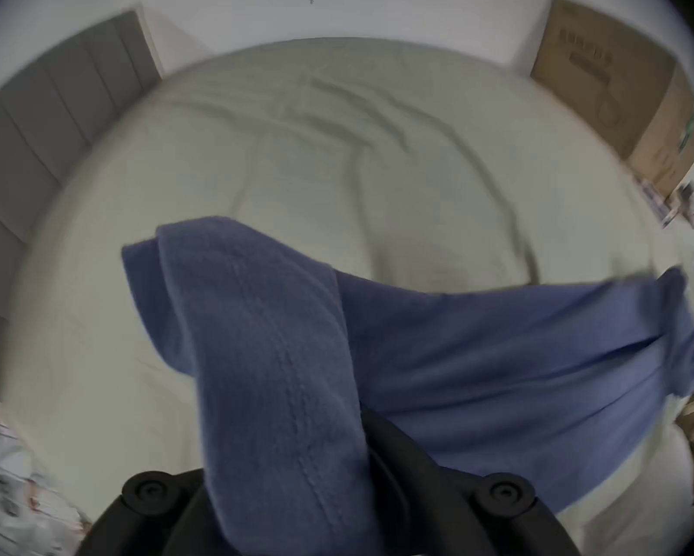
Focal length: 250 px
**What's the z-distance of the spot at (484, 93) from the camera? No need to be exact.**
Close to 33 centimetres.

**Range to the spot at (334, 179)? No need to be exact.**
It's 21 centimetres away.

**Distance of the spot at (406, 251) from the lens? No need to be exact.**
Roughly 17 centimetres.

